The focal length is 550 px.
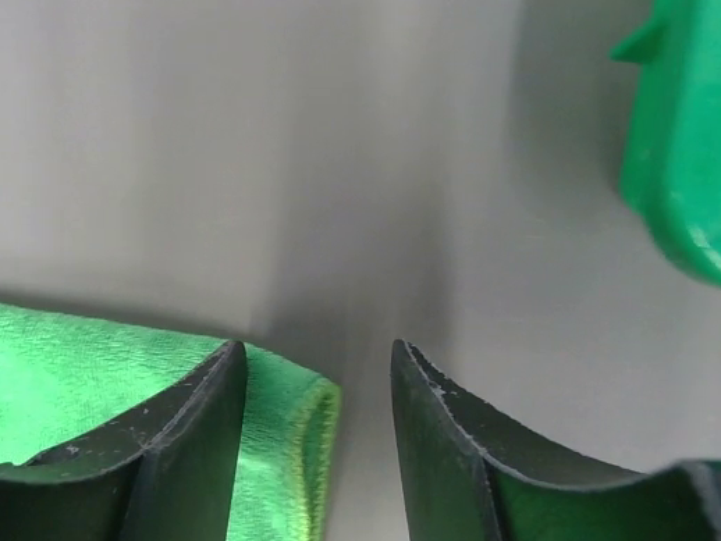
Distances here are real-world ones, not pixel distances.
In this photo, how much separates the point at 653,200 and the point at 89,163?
0.471ft

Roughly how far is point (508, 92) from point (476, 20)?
21 millimetres

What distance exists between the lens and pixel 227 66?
150 millimetres

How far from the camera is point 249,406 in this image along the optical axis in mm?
150

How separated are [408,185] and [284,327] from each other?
0.174 ft

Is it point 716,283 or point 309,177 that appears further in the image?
point 309,177

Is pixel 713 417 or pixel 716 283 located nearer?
pixel 716 283

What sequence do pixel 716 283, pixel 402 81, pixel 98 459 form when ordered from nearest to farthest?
pixel 98 459 < pixel 716 283 < pixel 402 81

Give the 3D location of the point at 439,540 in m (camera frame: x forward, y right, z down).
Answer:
(0.089, 0.013, 0.044)

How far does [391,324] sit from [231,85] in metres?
0.08

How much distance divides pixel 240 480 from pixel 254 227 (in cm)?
7.3

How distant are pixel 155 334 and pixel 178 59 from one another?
7.9cm

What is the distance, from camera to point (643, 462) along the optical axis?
0.502 feet

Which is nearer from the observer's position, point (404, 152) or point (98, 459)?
point (98, 459)

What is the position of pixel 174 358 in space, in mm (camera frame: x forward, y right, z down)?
(150, -52, 25)

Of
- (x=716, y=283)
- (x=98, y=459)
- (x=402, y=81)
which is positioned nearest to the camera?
(x=98, y=459)

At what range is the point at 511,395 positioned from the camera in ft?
0.50

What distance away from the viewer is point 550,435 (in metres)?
0.15

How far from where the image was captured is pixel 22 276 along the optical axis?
16.0 centimetres

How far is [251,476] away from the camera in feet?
0.51

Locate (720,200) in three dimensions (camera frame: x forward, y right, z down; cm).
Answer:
(8.8, 5.7, -1.1)

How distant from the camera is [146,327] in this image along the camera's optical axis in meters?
0.16

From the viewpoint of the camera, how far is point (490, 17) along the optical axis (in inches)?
5.71
